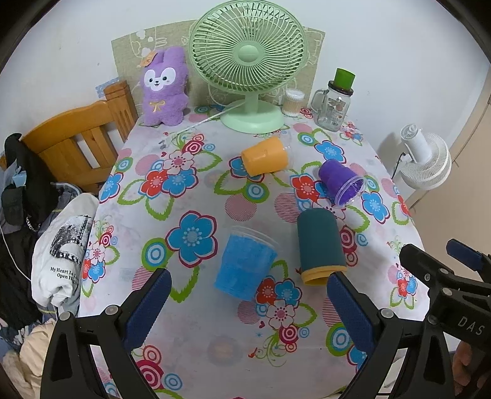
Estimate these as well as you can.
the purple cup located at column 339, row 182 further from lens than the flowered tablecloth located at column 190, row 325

yes

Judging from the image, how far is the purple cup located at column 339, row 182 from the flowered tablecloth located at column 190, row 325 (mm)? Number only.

331

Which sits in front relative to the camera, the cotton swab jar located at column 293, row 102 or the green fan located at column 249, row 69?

green fan

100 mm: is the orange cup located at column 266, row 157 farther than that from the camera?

yes

